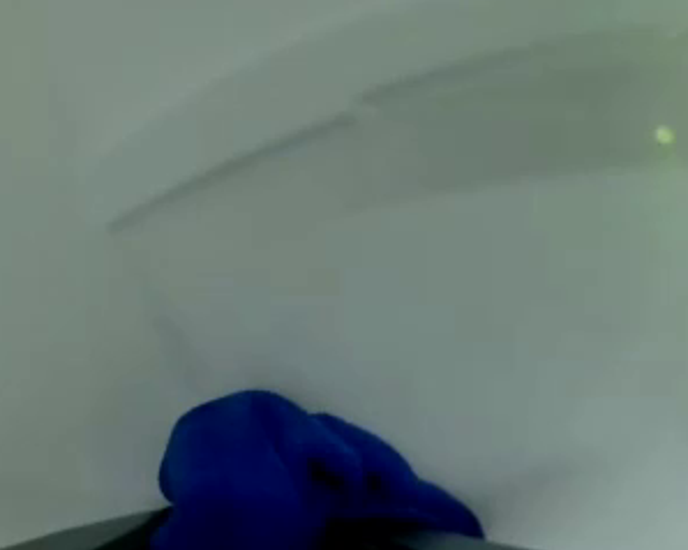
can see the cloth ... Yes
